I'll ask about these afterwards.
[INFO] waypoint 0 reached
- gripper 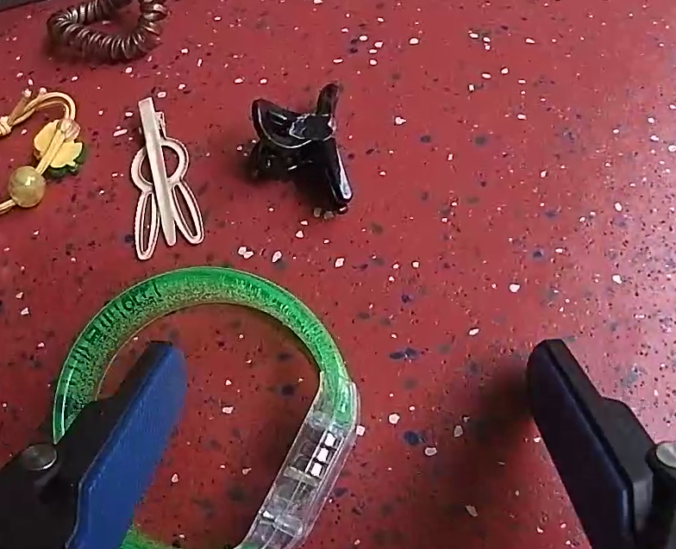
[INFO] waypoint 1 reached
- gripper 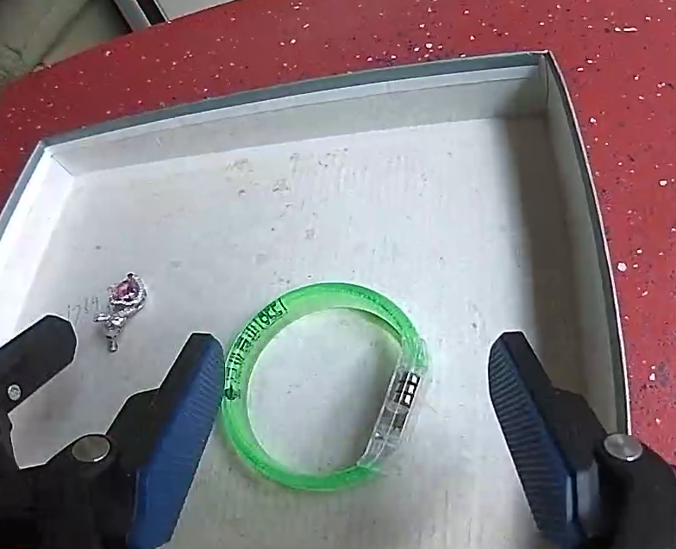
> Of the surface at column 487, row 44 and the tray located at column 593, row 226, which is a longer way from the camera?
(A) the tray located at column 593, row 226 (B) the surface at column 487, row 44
B
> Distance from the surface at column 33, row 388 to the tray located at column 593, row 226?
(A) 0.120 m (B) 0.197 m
B
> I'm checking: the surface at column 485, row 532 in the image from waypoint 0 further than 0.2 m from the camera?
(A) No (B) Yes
A
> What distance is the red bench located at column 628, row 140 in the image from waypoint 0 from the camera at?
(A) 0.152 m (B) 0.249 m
A
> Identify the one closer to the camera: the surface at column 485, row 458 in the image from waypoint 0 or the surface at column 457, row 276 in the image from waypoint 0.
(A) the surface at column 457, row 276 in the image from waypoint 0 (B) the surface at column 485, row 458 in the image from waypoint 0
B
